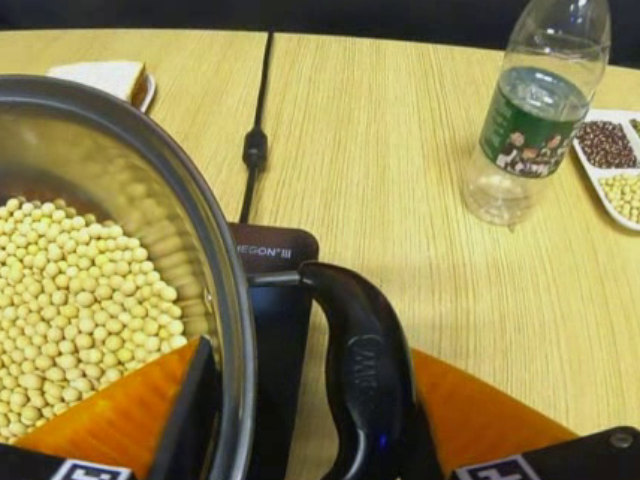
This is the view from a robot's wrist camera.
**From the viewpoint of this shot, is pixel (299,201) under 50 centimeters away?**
yes

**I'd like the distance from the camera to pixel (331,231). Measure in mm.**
~341 millimeters

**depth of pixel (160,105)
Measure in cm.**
~41.3 centimeters

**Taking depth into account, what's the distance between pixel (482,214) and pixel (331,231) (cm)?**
~11.3 centimeters

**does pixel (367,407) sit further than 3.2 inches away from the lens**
yes

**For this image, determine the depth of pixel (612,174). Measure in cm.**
~35.3 centimeters

